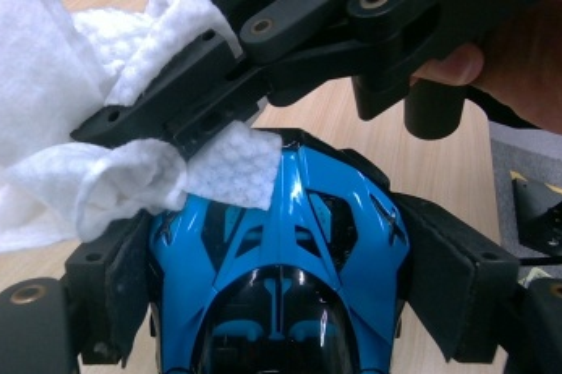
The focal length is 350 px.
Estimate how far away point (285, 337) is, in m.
0.07
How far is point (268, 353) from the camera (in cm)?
7.5
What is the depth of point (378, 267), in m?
0.08
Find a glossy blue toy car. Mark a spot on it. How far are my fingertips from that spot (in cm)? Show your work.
Where the fingertips would meet: at (269, 217), depth ~ 11.4 cm
Glossy blue toy car: at (276, 310), depth ~ 7.5 cm
Forward = object depth - fingertip depth = 7.5 - 11.4 = -3.9 cm
Right of the fingertips ~ -0.2 cm
Down from the fingertips ~ 1.7 cm
Total distance = sqrt(forward**2 + right**2 + down**2) = sqrt((-3.9)**2 + (-0.2)**2 + 1.7**2) = 4.3 cm
